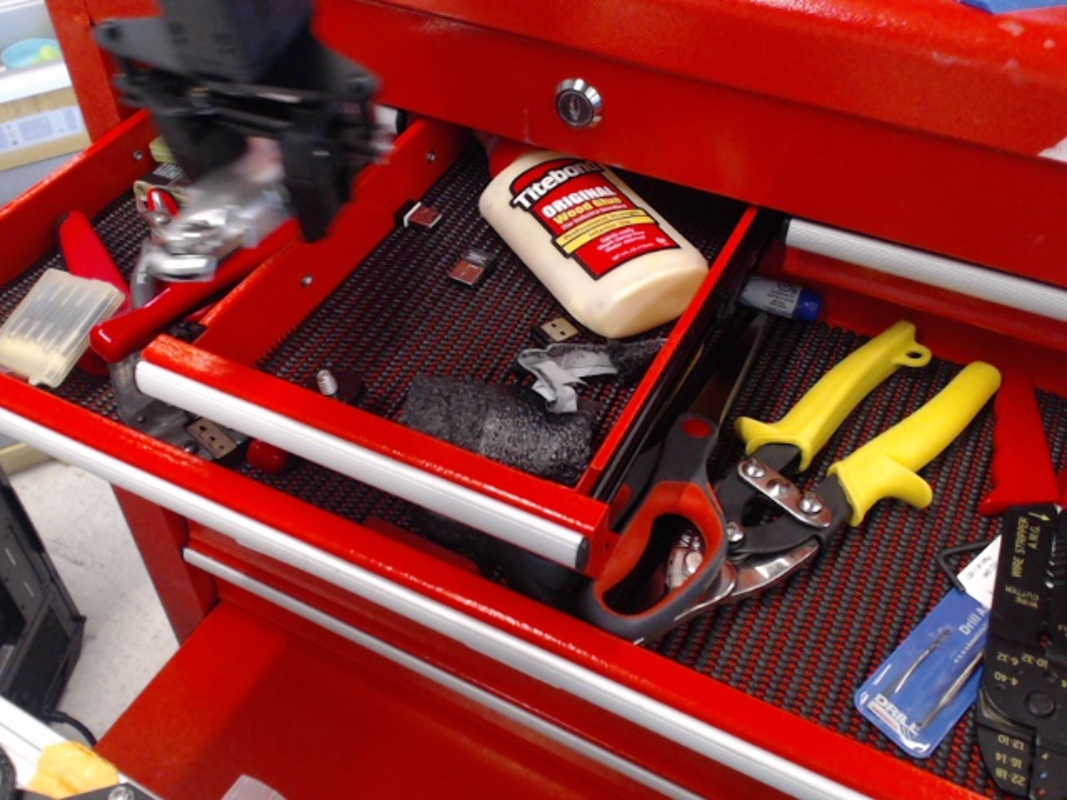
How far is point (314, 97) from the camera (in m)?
0.310
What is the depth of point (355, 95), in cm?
30.6
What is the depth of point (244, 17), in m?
0.300
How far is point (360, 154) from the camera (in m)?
0.327
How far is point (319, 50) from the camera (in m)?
0.319
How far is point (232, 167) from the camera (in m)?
0.371
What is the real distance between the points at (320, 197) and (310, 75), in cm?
4.2
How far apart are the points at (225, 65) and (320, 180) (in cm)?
4.5
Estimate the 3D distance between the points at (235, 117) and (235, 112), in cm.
0.2
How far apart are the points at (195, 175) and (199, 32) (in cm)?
6.5
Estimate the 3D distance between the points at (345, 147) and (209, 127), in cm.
5.9
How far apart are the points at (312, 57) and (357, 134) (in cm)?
2.7
